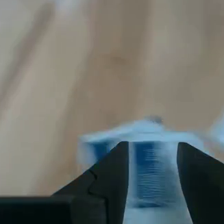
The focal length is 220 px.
Input: What horizontal-and-vertical displacement aligns the gripper with the white-blue packet near (148, 168)? Roughly is fine.
Output: Left by 0 cm and down by 2 cm.
